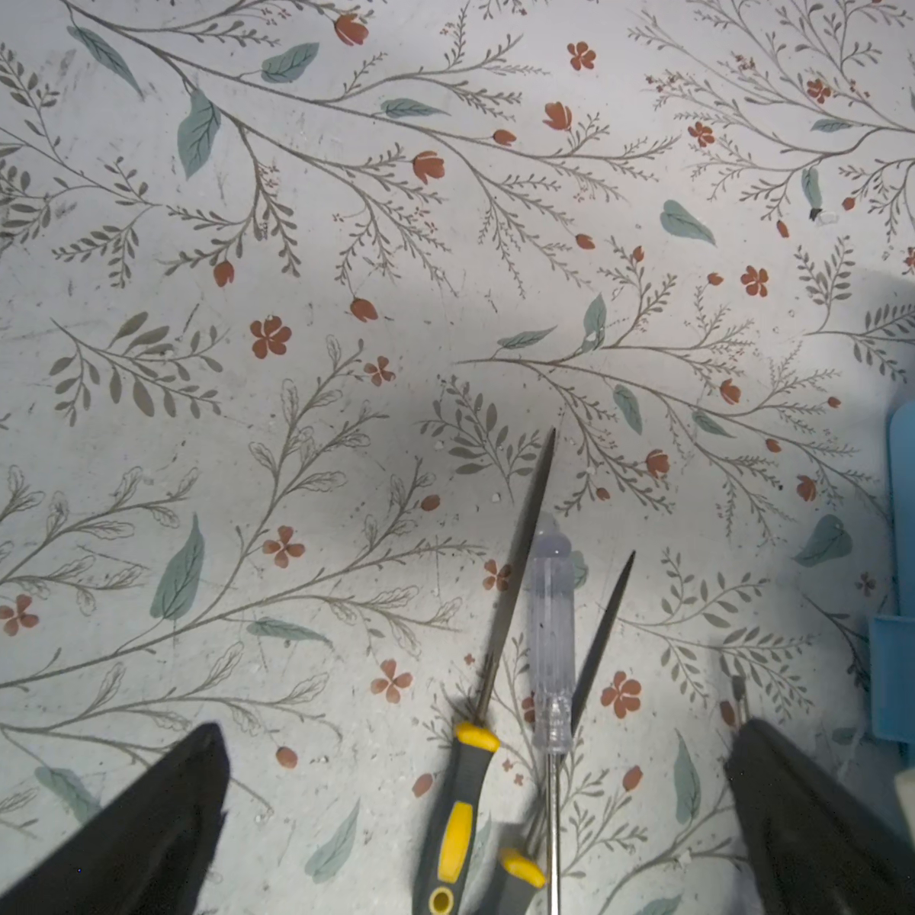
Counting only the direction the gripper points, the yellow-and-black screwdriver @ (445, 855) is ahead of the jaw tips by 1.5 inches.
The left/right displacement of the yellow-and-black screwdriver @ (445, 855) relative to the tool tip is 0.4 inches left.
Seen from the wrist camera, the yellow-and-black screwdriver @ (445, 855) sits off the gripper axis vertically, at 4.0 inches down.
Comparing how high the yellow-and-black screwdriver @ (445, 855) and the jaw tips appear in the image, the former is lower.
